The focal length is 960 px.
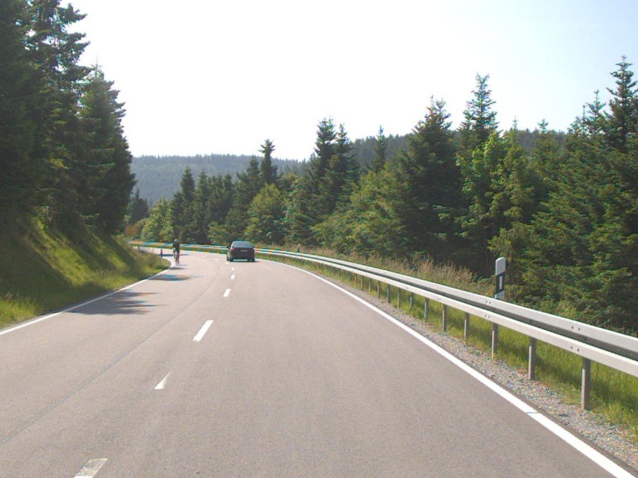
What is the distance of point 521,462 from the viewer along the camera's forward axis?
22.1 ft

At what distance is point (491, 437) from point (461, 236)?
44366 mm

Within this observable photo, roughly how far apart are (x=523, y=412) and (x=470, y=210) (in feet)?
136

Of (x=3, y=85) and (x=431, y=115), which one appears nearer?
(x=3, y=85)

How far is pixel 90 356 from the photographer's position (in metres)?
13.1

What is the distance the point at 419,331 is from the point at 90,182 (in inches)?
1422

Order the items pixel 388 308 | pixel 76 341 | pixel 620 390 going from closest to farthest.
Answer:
pixel 620 390
pixel 76 341
pixel 388 308

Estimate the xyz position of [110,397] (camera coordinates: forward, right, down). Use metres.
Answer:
(9.47, -2.06, 1.49)

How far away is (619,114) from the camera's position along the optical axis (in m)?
34.3

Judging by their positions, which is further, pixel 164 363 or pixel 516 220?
pixel 516 220

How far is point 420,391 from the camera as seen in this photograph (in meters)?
9.94

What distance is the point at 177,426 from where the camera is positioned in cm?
808

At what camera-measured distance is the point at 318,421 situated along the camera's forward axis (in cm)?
833

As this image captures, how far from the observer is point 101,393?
9.74m

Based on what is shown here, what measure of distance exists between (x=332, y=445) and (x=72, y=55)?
1757 inches

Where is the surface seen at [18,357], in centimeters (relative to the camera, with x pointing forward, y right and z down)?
(1319, -413, 156)

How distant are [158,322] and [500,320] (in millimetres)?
7776

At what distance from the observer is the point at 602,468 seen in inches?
261

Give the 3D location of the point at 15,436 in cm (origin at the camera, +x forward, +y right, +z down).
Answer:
(763, -241, 150)

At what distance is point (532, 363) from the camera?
465 inches

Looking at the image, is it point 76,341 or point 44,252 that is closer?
point 76,341

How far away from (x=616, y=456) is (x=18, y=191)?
26086 millimetres

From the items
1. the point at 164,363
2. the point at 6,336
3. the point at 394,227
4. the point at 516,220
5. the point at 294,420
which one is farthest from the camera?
the point at 394,227
